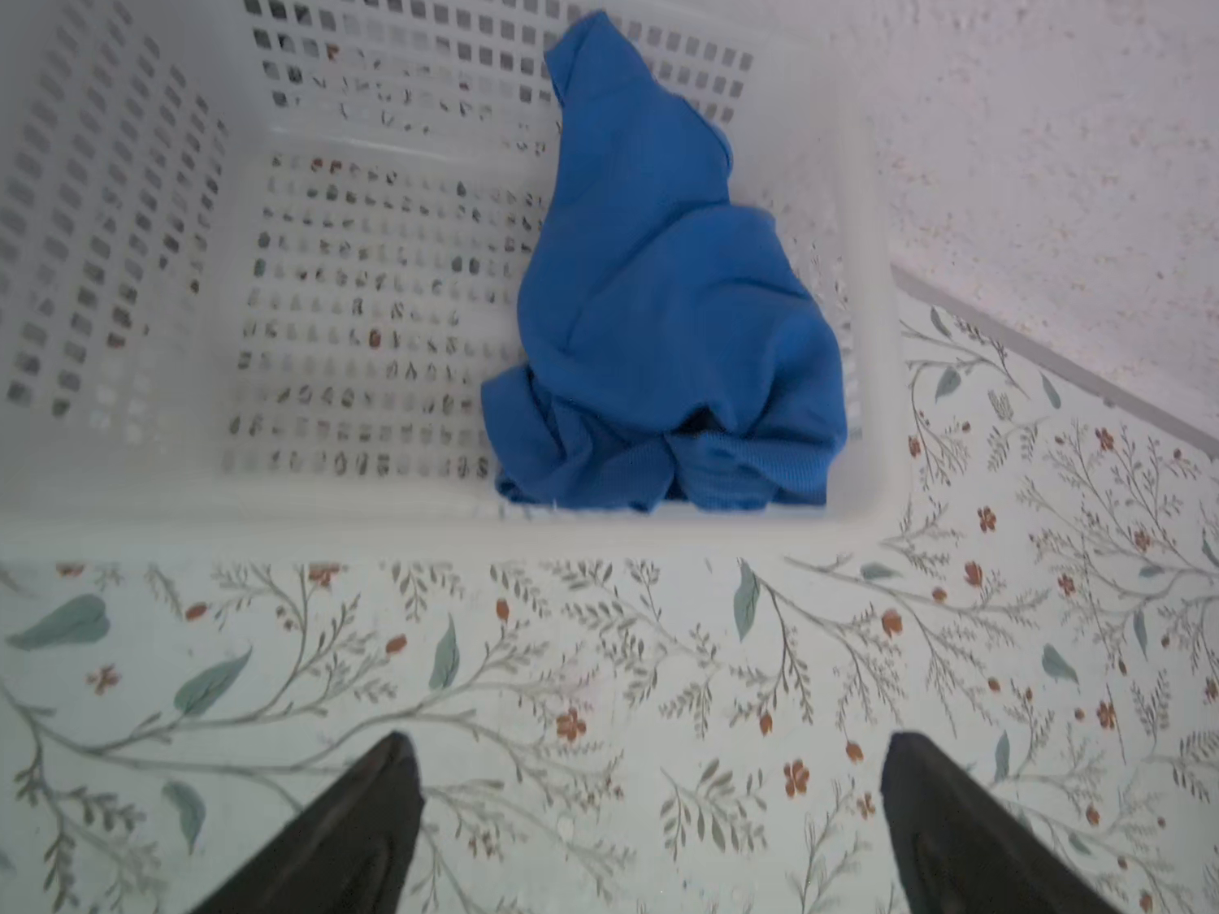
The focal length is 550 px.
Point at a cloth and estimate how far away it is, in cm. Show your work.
Pixel: (676, 387)
Edge pixels: (664, 90), (664, 498)
Size in pixels = 498 − 90 = 408 px
Actual size ≈ 19.4 cm
Distance from the camera = focal length × actual size ÷ size in pixels = 550 × 19.4 ÷ 408 = 26.2 cm
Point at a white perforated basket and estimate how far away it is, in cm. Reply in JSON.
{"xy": [243, 166], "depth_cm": 29.0}
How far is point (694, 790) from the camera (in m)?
0.283
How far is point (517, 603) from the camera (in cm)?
28.2
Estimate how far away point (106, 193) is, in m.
0.212
